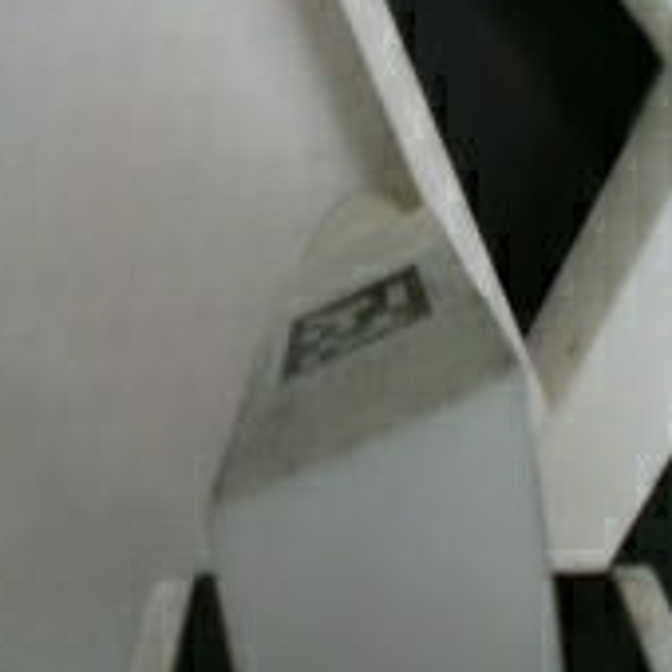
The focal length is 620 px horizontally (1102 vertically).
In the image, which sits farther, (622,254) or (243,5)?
(243,5)

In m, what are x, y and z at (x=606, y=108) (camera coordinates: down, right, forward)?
(-0.027, 0.058, 0.131)

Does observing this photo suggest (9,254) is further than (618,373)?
Yes

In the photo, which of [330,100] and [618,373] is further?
[330,100]

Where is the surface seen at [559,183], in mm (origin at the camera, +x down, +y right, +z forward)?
(-19, 49, 135)

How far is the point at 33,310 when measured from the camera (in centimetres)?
14.1

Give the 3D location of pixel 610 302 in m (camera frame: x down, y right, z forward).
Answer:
(-0.004, 0.052, 0.117)

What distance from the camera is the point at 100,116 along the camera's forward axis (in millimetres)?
139

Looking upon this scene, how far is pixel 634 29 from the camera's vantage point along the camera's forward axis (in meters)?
0.128

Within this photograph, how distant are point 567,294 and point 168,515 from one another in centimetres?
9.3

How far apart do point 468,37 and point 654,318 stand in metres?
0.050

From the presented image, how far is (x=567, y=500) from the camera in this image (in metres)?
0.124

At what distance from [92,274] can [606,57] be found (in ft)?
0.375

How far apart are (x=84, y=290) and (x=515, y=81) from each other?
0.098 meters

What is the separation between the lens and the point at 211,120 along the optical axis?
144mm

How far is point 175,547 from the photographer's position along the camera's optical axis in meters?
0.147

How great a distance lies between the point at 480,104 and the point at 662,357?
4.7cm

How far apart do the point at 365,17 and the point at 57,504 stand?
0.096 meters

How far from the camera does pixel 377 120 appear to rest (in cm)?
13.9

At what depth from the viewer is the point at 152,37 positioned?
141mm

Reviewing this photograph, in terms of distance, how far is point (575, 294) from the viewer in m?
0.130
